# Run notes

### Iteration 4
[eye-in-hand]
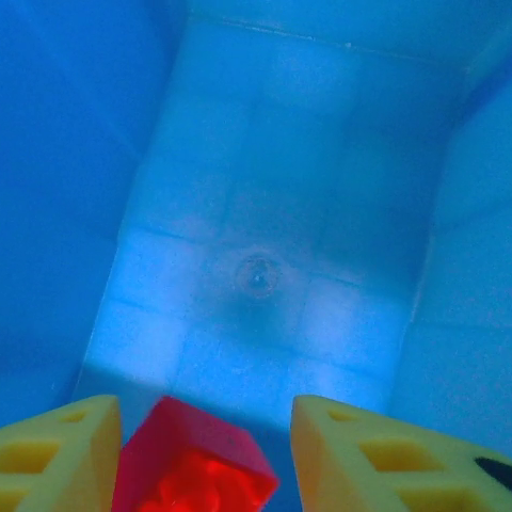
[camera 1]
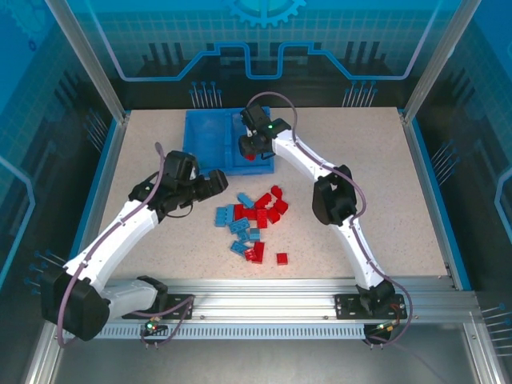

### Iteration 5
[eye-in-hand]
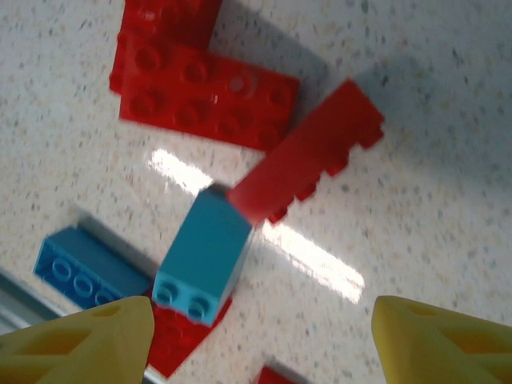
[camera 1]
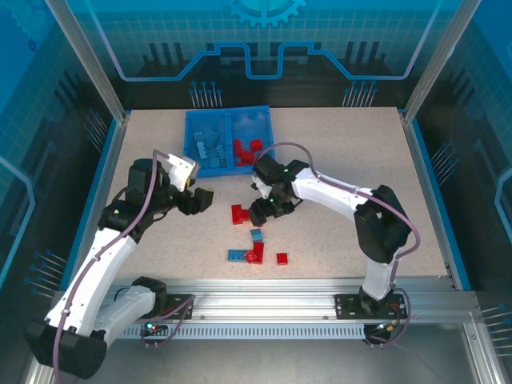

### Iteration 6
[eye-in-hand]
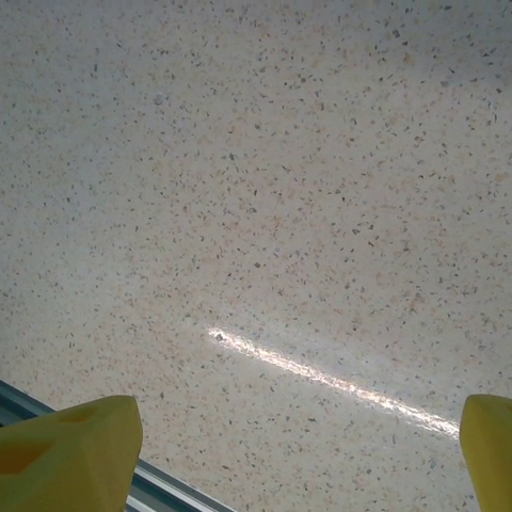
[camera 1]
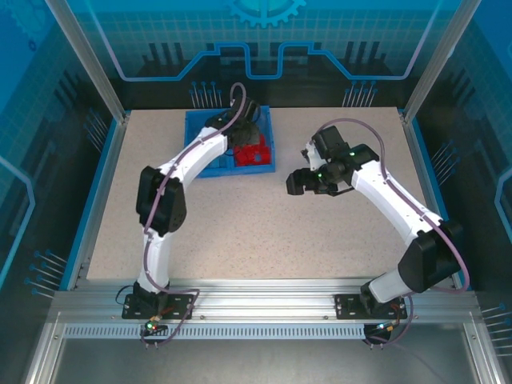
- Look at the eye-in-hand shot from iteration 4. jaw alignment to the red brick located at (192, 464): 3mm left, 15mm down.
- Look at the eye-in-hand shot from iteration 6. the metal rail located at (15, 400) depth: 397mm.
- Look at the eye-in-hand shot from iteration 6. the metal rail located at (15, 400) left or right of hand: Left.
